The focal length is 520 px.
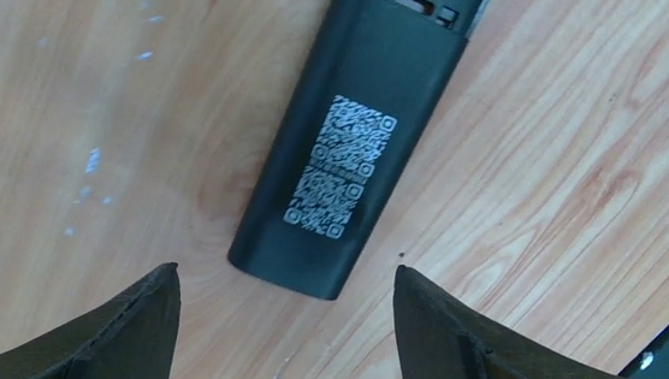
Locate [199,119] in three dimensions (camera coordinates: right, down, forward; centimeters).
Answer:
(-4.2, -2.1, 15.8)

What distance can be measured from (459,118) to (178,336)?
0.405ft

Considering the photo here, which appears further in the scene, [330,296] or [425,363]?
[330,296]

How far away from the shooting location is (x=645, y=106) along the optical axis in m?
0.171

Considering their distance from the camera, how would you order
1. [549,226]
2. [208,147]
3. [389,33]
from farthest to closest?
[549,226] > [208,147] > [389,33]

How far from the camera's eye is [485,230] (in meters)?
0.181

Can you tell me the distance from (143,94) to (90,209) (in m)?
0.043

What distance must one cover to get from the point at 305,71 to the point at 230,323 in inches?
3.73

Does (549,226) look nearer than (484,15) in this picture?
No

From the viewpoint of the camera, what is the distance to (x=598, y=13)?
0.159 meters

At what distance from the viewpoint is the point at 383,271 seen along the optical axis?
0.602 ft

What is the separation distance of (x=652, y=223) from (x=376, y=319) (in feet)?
0.330

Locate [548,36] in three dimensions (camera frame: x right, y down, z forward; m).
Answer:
(0.062, -0.045, 0.159)

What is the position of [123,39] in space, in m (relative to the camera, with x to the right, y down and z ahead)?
(-0.061, -0.043, 0.147)

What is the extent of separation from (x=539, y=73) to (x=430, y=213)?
0.054 meters

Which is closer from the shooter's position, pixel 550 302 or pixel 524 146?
pixel 524 146

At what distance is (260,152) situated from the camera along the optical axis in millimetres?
164

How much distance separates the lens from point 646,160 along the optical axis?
0.178m

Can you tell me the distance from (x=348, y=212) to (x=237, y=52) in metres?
0.058

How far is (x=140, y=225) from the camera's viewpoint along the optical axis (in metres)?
0.168

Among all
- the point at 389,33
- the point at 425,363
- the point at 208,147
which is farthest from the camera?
the point at 208,147

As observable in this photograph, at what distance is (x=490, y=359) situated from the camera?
0.282ft

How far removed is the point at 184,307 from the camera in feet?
0.594
